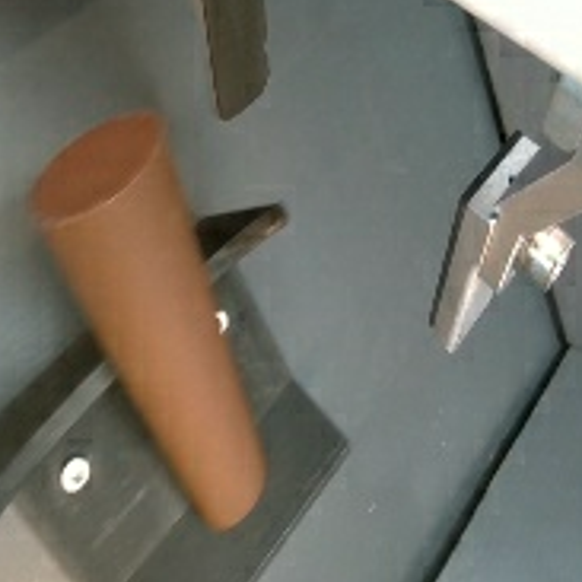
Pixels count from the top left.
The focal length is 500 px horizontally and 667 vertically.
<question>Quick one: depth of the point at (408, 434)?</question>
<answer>313 mm</answer>
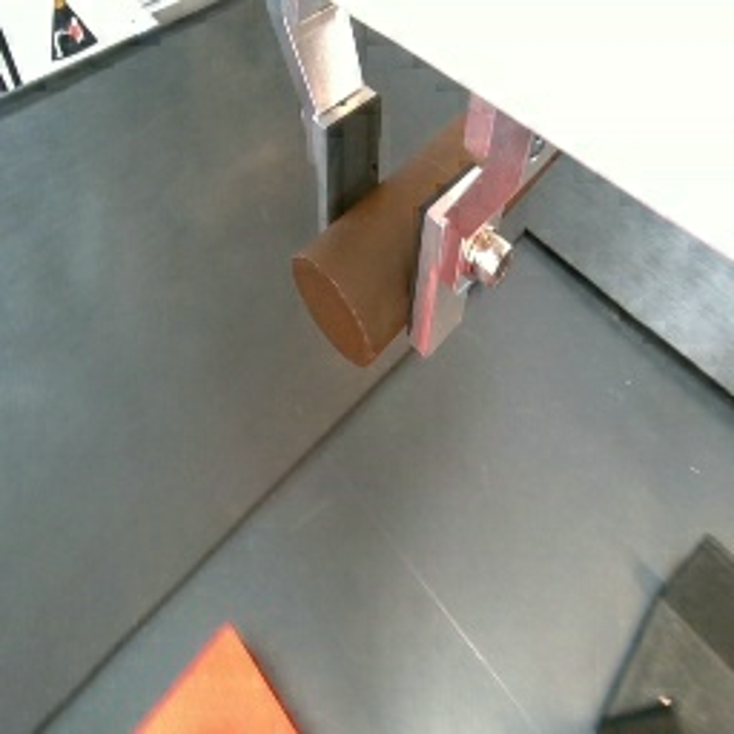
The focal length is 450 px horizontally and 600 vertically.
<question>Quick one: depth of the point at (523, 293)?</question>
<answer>397 mm</answer>
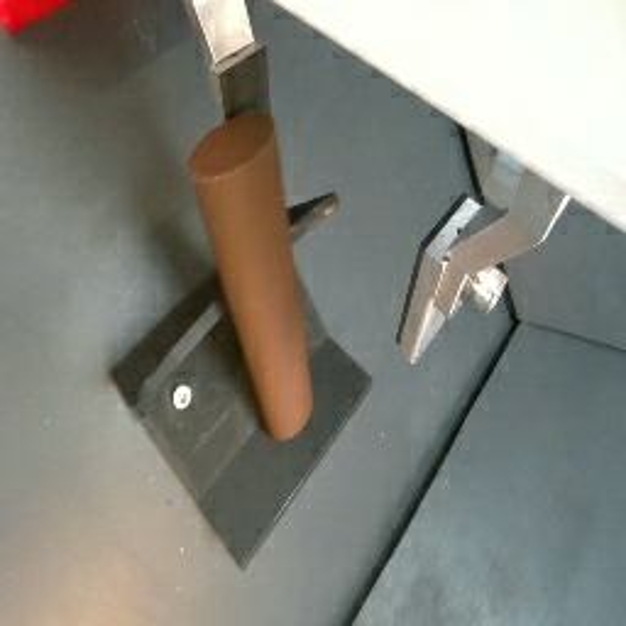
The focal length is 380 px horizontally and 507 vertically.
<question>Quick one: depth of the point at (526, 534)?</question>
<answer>323 mm</answer>
